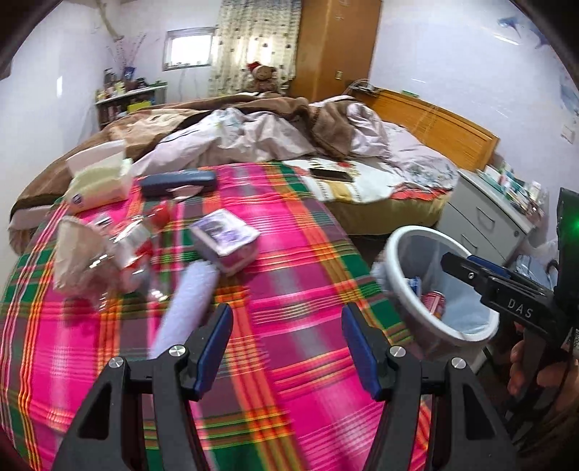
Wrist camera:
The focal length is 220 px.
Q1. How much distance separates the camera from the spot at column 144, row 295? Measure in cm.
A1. about 20.3 cm

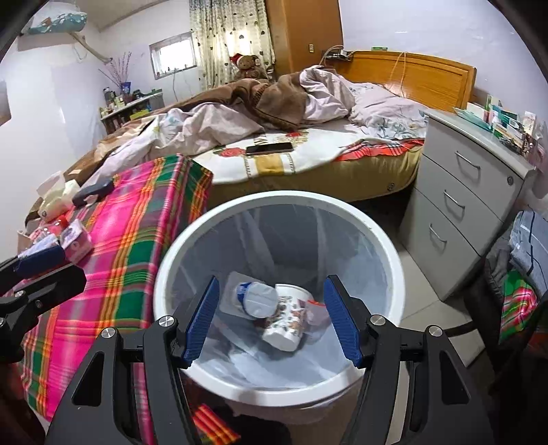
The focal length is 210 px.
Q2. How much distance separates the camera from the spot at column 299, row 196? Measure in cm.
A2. about 26.5 cm

